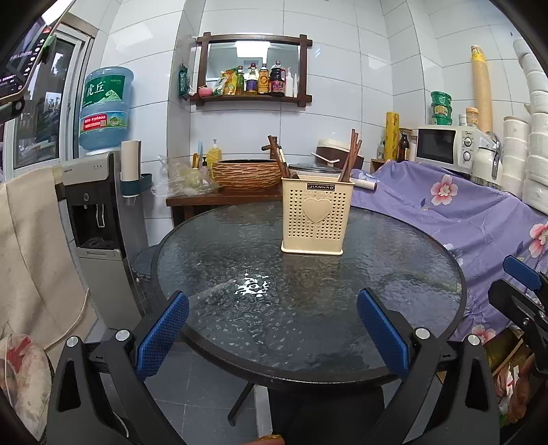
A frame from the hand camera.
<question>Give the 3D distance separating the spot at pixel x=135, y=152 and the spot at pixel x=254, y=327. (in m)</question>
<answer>0.805m</answer>
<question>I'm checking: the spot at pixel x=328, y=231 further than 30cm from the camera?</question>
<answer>yep</answer>
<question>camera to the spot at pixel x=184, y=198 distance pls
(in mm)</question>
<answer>908mm</answer>
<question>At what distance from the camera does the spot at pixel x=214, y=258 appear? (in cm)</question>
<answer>41.8cm</answer>
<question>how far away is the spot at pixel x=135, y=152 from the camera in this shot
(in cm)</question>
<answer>66.8cm</answer>
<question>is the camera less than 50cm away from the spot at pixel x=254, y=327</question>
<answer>yep</answer>
